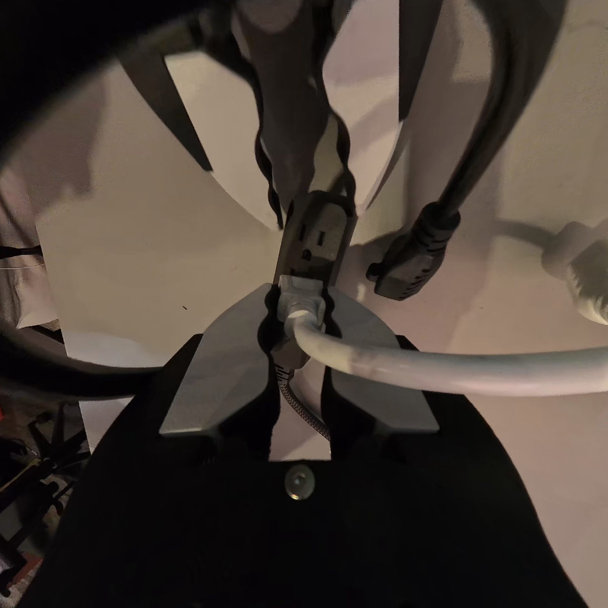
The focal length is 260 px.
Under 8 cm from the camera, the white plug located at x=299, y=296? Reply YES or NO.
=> NO.
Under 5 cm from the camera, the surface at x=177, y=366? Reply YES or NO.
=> NO.
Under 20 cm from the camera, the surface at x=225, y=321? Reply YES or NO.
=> YES.
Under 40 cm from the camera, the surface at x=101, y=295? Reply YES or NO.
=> YES.
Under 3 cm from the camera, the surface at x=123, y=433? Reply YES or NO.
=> NO.
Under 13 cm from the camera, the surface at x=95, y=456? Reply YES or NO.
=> YES.
